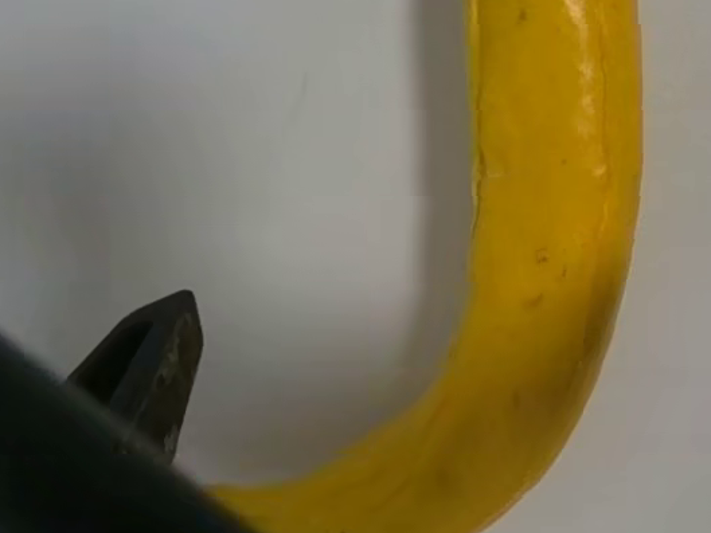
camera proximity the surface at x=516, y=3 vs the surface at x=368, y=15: the surface at x=516, y=3
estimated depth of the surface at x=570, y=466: 23.1 cm
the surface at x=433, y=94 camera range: 20.6 cm
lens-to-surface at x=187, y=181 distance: 22.8 cm
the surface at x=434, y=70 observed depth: 20.4 cm
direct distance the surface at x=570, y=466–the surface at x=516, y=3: 12.7 cm
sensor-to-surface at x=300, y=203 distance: 22.3 cm
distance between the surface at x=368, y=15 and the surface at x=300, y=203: 4.9 cm
